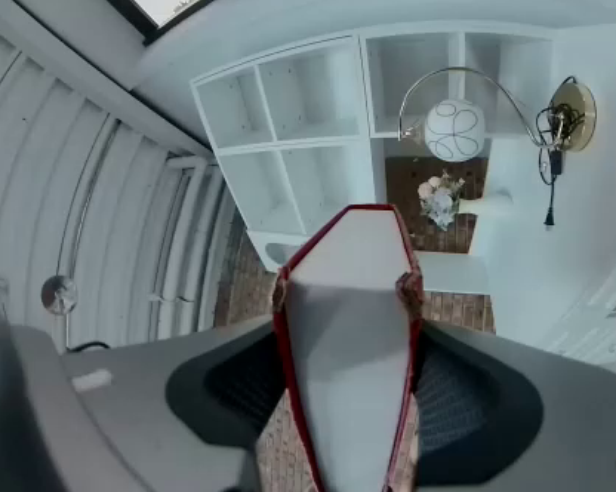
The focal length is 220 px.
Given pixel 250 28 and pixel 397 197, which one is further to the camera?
pixel 397 197

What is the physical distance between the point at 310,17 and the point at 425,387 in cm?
98.8

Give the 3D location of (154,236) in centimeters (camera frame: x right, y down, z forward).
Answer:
(-116.1, -4.2, 159.8)

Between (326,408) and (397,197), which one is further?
(397,197)

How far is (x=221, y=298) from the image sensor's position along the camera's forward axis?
173.4cm

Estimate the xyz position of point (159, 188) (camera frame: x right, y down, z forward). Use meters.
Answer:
(-1.162, -0.398, 1.595)

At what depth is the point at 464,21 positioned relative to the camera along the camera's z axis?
10.83 inches

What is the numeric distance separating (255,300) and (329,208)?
2.947ft

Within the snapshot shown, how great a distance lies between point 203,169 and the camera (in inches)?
58.94

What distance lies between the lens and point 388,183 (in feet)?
4.338

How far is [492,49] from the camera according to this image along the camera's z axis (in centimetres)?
41.0

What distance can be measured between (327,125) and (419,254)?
801mm

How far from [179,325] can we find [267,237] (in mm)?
984

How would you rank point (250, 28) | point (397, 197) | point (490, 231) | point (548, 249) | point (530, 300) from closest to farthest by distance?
point (548, 249), point (530, 300), point (250, 28), point (490, 231), point (397, 197)

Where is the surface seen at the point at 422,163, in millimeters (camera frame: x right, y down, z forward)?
(726, -521, 1236)

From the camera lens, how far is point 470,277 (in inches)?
35.47

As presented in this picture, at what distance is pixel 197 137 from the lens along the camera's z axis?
1571 mm

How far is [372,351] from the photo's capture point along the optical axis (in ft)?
0.256

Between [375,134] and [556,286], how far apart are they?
2.111ft

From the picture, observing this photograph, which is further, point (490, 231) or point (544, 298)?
point (490, 231)

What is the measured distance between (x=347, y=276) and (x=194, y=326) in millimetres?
1801

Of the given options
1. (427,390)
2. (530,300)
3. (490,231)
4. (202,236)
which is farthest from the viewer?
(202,236)

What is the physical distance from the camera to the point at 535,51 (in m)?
0.258
